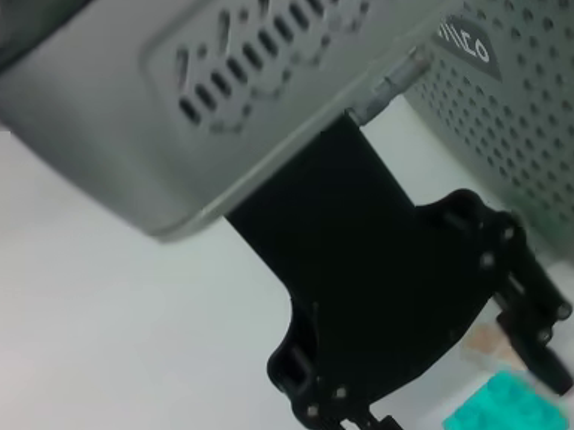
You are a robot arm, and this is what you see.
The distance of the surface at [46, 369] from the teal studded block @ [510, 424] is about 9.7 inches.
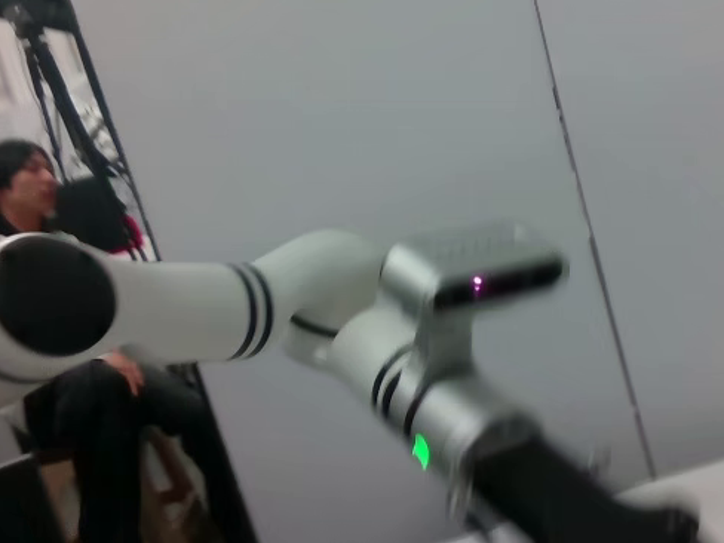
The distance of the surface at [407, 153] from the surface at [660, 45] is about 9.3 inches.
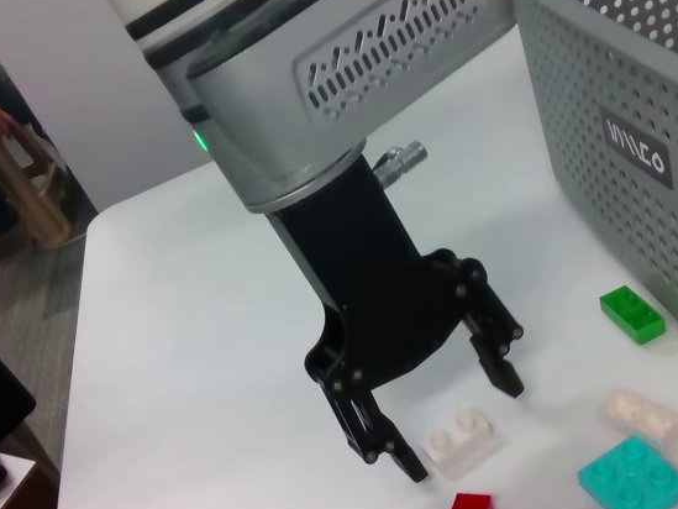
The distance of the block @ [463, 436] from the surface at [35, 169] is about 92.6 inches.
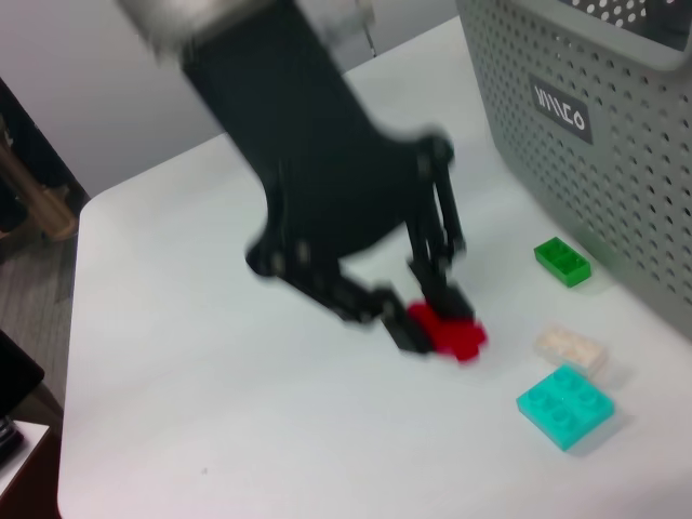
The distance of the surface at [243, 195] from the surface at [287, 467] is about 11.6 inches.
